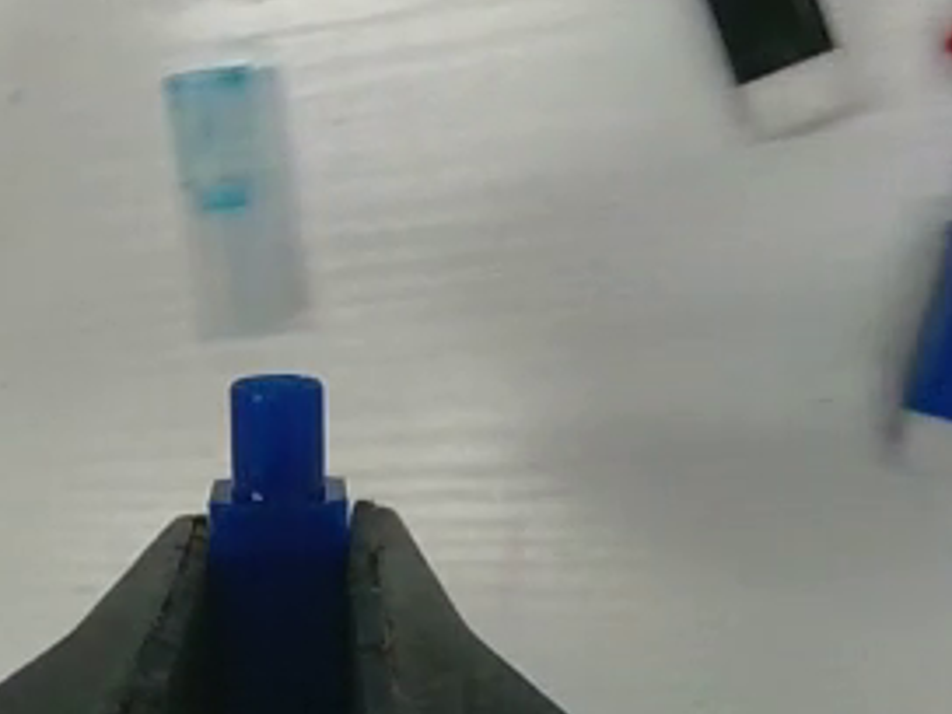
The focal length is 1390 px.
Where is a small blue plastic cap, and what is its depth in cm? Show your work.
Pixel: (278, 414)
Edges: (278, 376), (278, 498)
Apparent size = 498 - 376 = 122 px
Real size ≈ 1.2 cm
Distance = focal length · real size / apparent size = 1390 · 1.2 / 122 = 13.7 cm
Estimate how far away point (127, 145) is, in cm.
20.9
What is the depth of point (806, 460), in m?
0.185
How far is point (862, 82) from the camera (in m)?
0.172
